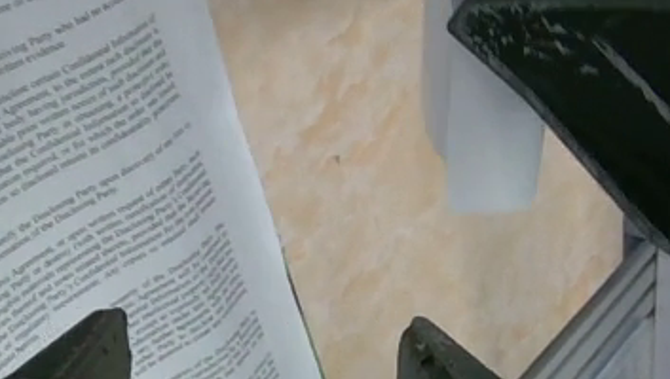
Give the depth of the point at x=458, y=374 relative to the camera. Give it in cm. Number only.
11.3

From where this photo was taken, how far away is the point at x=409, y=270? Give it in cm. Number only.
46.8

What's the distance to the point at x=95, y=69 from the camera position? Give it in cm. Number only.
28.1

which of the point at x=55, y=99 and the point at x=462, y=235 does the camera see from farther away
point at x=462, y=235

